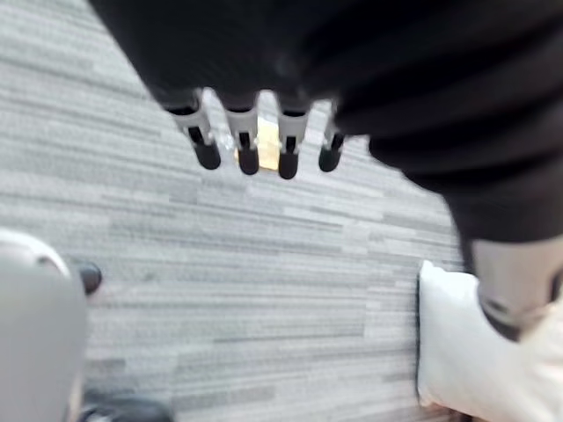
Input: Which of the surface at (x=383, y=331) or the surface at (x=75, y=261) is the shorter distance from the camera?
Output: the surface at (x=75, y=261)
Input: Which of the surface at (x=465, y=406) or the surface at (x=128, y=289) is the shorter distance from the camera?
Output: the surface at (x=128, y=289)
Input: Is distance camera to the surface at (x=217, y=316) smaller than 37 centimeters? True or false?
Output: false
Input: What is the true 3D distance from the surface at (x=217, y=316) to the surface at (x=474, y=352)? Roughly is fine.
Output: 60 centimeters
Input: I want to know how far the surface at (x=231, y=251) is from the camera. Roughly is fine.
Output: 58 centimeters
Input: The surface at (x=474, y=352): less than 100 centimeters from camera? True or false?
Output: true
